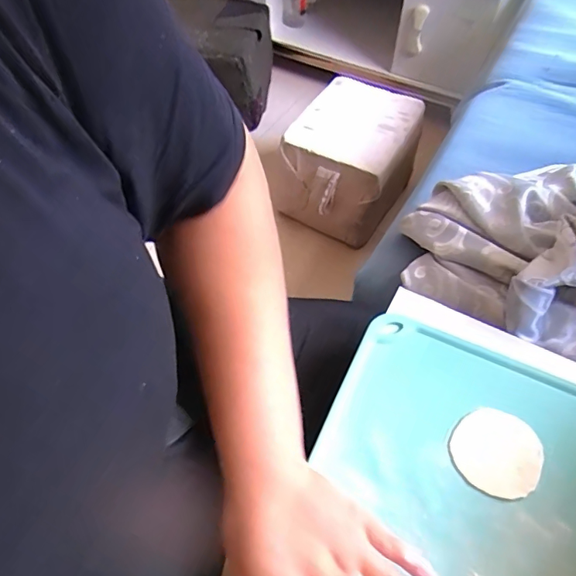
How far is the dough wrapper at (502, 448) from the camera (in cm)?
37.4
